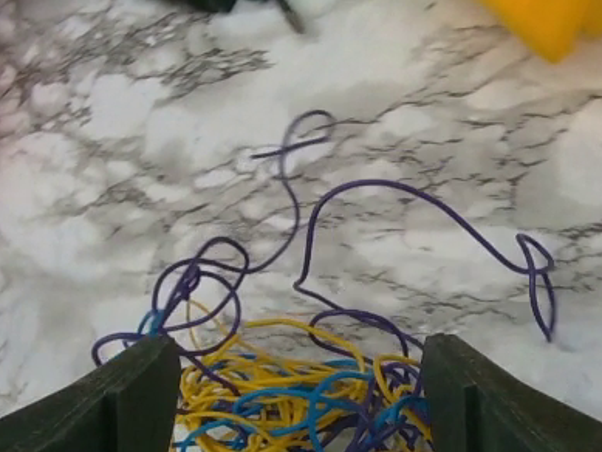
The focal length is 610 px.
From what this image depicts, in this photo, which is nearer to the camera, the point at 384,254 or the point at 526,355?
the point at 526,355

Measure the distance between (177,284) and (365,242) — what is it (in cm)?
9.1

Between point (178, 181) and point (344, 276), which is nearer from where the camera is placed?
point (344, 276)

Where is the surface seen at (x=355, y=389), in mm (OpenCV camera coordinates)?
(20, 59, 216)

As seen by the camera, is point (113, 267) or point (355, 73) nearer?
point (355, 73)

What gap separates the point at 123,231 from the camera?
1.026 feet

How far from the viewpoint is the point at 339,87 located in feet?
0.89

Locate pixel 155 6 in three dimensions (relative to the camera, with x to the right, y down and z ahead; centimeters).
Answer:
(-8.3, -12.5, 35.9)

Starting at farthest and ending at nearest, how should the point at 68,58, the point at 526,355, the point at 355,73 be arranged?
the point at 68,58
the point at 355,73
the point at 526,355

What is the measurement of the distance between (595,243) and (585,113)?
0.05m

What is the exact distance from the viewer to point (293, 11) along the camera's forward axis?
0.946 ft

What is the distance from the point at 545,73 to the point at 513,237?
0.210 ft

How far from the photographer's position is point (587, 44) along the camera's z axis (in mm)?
220

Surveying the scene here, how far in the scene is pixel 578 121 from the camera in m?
0.21

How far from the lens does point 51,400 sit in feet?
0.33

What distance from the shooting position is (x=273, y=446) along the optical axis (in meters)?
0.21

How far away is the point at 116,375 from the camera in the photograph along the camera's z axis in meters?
0.11

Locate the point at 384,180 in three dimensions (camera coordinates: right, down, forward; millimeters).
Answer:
(34, -18, 245)

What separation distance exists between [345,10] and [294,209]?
0.320ft

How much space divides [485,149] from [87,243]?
20.9 centimetres

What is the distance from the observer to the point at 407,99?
0.25 m

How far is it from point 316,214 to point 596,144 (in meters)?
0.11

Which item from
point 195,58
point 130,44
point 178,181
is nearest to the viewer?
point 178,181
